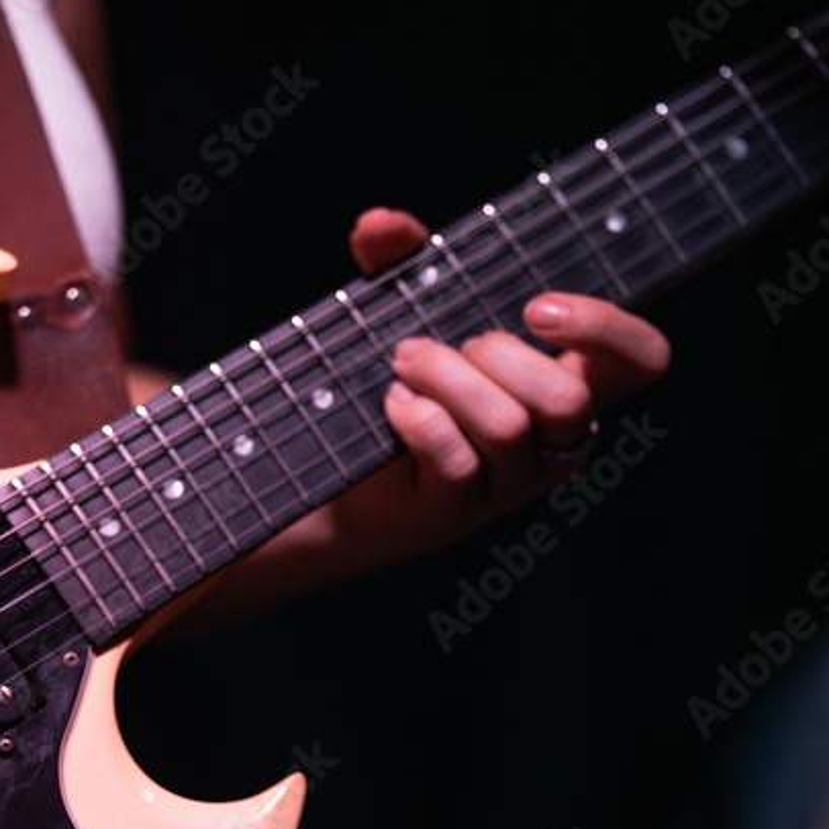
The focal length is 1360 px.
**Question:** what is distance of the fret wire @ (88, 527) to the camera
Options: 22 centimetres | 31 centimetres | 44 centimetres | 62 centimetres
**Answer:** 44 centimetres

**Question:** Can you tell how far point (78, 546) is from the camera?
Options: 44 centimetres | 79 centimetres
**Answer:** 44 centimetres

**Question:** Compute the depth of point (248, 491) in camera coordinates.
Options: 77 centimetres | 229 centimetres | 133 centimetres | 45 centimetres
**Answer:** 45 centimetres

**Question:** Report the depth value at point (760, 101).
Options: 48 centimetres | 31 centimetres | 20 centimetres | 75 centimetres
**Answer:** 48 centimetres

**Question:** How far is point (15, 554) from where the picture was taken?
Options: 132 centimetres | 232 centimetres | 43 centimetres | 76 centimetres
**Answer:** 43 centimetres

